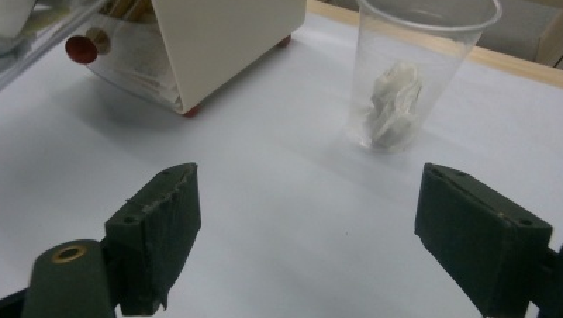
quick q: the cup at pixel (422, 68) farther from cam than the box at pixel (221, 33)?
no
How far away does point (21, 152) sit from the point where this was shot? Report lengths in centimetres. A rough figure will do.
About 21 centimeters.
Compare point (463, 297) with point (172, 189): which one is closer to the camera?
Point (172, 189), I think.
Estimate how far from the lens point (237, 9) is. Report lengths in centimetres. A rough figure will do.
20 centimeters.
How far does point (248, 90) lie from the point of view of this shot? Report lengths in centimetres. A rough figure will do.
The depth is 25 centimeters.
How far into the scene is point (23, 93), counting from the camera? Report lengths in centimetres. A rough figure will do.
About 25 centimeters from the camera.
